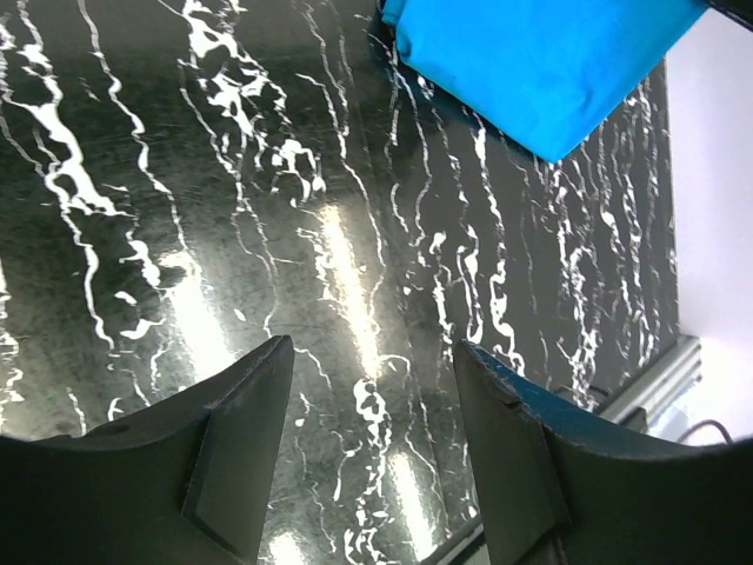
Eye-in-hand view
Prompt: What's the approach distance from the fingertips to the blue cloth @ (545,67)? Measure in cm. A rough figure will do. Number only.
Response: 32

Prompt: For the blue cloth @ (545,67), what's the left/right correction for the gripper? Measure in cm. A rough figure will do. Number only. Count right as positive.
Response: 15

